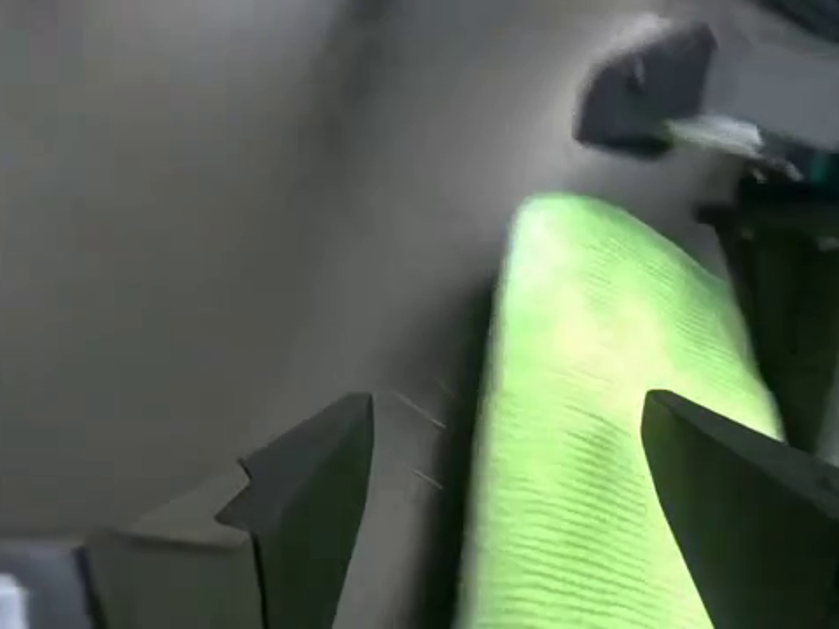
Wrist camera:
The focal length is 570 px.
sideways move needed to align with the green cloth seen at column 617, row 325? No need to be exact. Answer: Right by 3 cm.
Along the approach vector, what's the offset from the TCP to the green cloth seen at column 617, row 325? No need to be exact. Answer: 4 cm.
